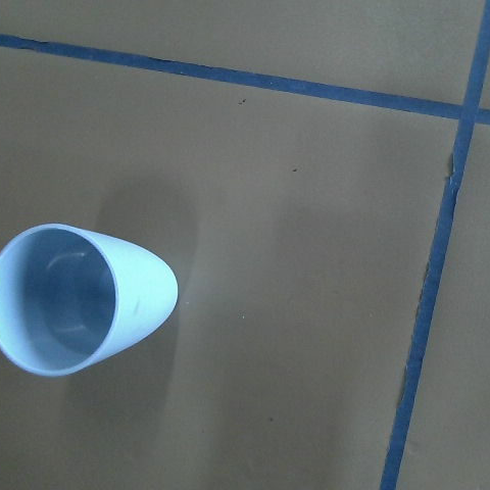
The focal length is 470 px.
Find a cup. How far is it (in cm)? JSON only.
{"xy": [76, 295], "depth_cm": 31.7}
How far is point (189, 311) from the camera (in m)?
0.342
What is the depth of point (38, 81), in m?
0.371
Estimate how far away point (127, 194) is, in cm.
35.4
